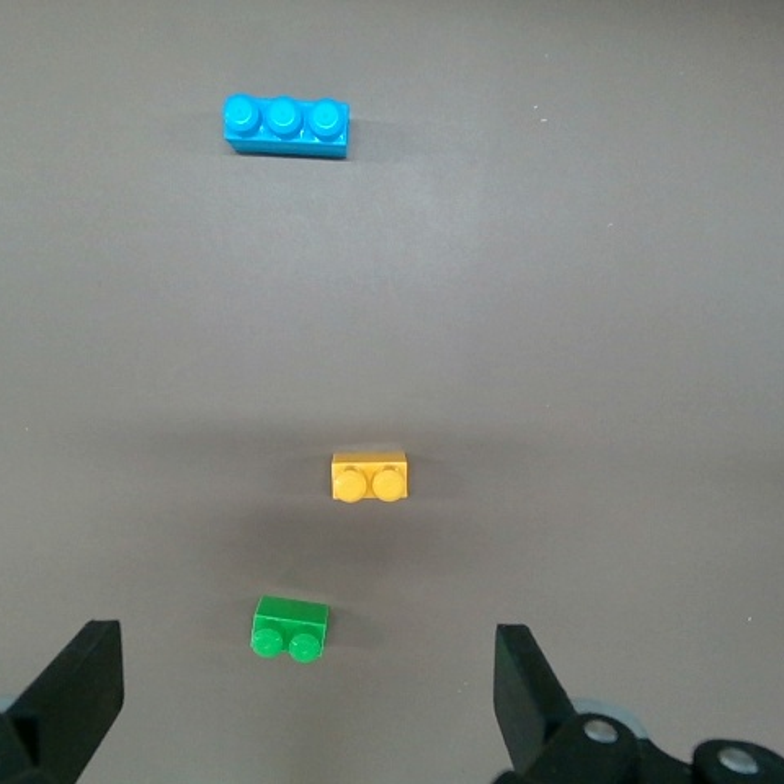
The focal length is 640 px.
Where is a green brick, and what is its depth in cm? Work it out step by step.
Pixel: (293, 628)
Edge pixels: (251, 624), (326, 634)
Size in pixels = sqrt((326 - 251)**2 + (634 - 624)**2) = 76 px
True size ~ 6.3 cm
Distance = focal length * true size / size in pixels = 640 * 6.3 / 76 = 53.1 cm
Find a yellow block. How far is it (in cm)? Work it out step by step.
Pixel: (371, 477)
Edge pixels: (330, 476), (407, 476)
Size in pixels = 407 - 330 = 77 px
True size ~ 6.3 cm
Distance = focal length * true size / size in pixels = 640 * 6.3 / 77 = 52.4 cm
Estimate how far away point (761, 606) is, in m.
0.57
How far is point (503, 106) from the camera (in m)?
0.51
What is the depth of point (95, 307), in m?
0.54
